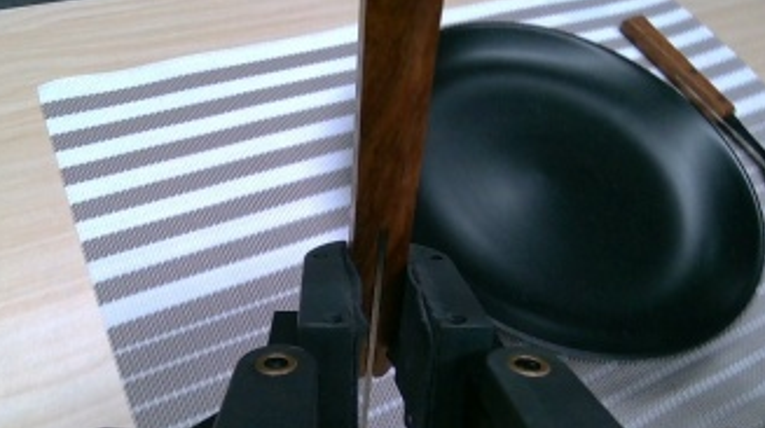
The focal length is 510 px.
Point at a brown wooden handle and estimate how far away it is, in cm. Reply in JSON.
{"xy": [653, 50], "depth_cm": 34.7}
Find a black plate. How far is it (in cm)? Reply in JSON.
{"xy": [588, 209], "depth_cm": 27.1}
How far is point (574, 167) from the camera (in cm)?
28.3
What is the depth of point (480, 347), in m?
0.079
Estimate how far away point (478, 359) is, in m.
0.079
